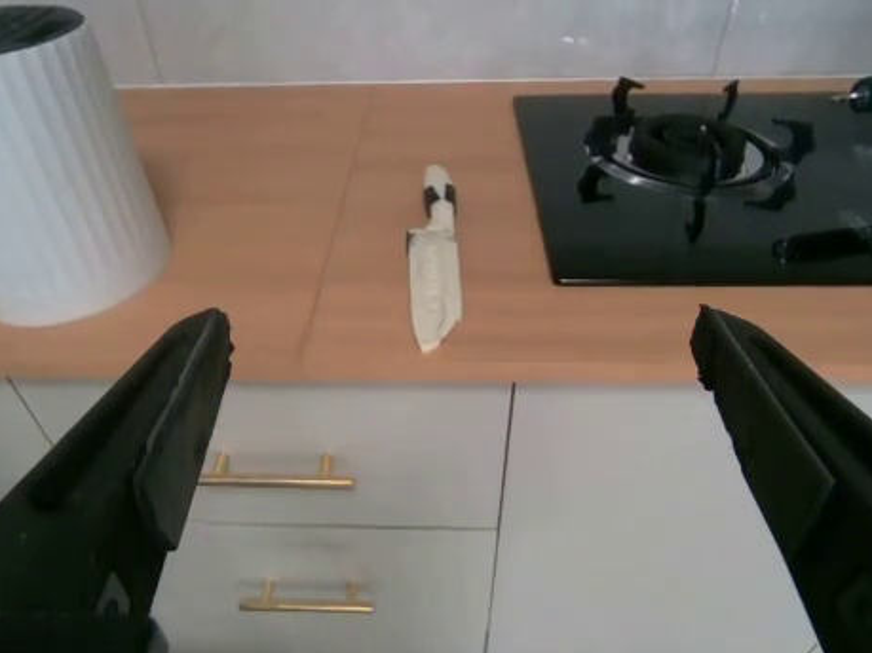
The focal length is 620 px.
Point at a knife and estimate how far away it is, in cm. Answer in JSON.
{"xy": [436, 297], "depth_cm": 48.1}
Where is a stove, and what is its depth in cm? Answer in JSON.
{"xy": [722, 188], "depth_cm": 60.5}
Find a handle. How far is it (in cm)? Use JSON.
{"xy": [221, 477], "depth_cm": 53.5}
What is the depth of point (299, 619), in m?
0.802
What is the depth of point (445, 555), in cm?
66.4
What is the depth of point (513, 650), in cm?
87.0
